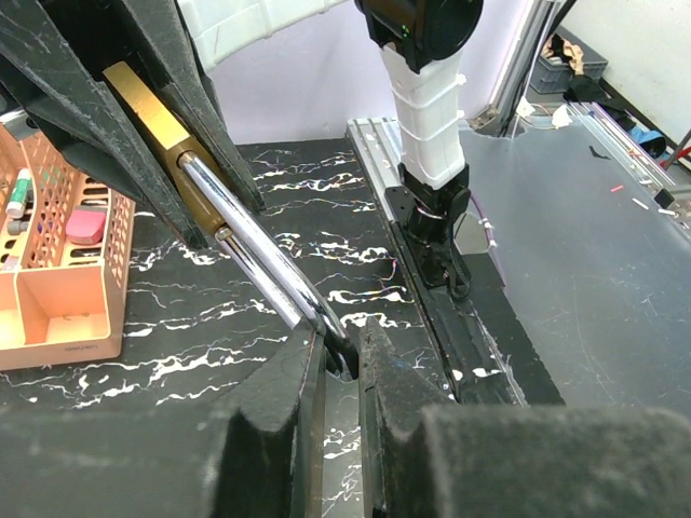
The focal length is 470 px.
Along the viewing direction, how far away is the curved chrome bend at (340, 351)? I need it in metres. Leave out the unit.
0.119
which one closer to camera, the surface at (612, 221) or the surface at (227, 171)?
surface at (227, 171)
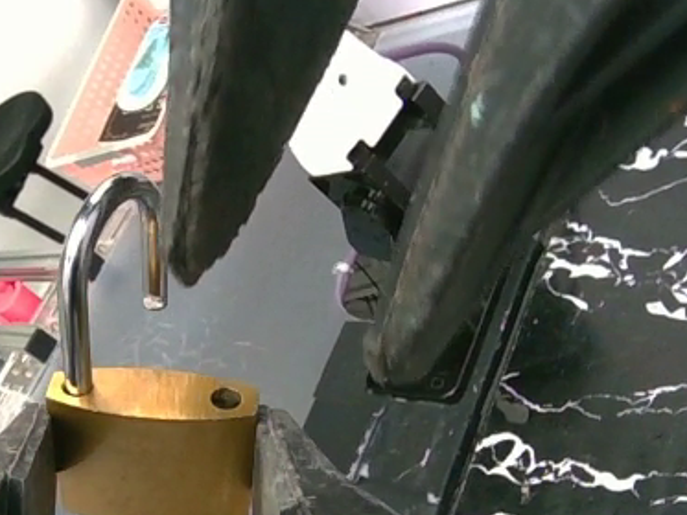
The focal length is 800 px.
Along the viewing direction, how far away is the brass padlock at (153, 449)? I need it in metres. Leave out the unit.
0.135
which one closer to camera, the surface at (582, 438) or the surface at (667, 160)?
surface at (582, 438)
